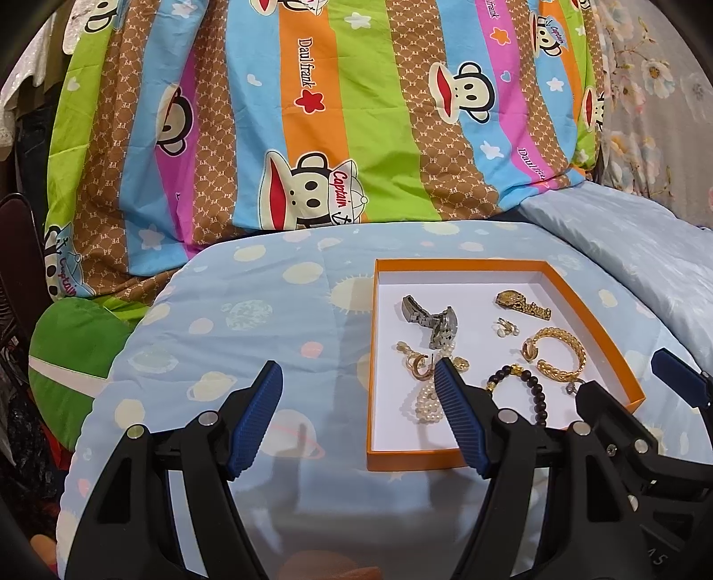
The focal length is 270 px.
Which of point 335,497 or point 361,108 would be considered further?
point 361,108

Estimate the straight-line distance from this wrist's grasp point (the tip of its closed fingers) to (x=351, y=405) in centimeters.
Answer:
6.6

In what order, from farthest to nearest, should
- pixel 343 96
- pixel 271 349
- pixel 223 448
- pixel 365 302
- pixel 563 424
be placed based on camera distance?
pixel 343 96, pixel 365 302, pixel 271 349, pixel 563 424, pixel 223 448

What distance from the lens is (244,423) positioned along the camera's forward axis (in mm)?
71

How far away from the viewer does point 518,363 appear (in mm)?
191

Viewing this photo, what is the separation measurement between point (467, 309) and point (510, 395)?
0.340 ft

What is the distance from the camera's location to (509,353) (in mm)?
202

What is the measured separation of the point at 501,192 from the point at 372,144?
0.935ft

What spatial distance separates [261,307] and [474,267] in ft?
0.76

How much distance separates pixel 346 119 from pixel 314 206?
0.708 ft

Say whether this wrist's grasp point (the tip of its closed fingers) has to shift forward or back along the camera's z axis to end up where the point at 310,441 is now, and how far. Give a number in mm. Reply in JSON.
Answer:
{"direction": "forward", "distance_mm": 25}

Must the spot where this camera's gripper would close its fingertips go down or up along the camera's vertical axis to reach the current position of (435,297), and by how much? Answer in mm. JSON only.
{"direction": "up", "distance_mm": 26}

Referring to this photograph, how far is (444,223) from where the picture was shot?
1.477 ft

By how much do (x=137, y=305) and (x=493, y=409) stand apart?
607 mm

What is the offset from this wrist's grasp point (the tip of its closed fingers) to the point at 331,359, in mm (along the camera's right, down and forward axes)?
(-20, 21, 86)

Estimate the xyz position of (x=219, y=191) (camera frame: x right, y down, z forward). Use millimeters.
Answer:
(-288, -207, 504)

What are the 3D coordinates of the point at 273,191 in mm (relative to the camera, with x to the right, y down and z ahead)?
(-162, -191, 498)

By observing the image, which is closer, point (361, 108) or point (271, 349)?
point (271, 349)

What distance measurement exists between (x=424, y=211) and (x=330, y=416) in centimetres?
45.8

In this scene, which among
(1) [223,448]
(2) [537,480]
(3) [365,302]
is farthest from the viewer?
(3) [365,302]

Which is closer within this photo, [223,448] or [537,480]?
[223,448]

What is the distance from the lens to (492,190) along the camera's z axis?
48.3cm

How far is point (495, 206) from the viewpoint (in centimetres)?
48.9

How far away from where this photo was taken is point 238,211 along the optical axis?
49.6 centimetres

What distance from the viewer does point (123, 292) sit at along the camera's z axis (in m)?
0.40

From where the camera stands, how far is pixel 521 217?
0.50 m

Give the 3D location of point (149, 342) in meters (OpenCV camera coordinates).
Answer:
(-0.222, 0.057, 0.231)
